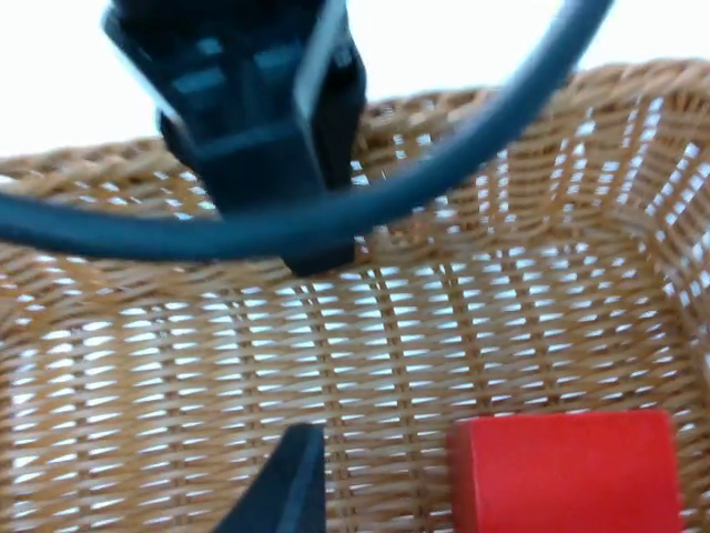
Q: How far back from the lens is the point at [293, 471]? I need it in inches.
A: 3.7
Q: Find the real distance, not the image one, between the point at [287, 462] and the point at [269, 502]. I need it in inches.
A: 0.5
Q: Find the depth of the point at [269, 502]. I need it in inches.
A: 3.4
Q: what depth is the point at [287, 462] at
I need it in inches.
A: 3.9
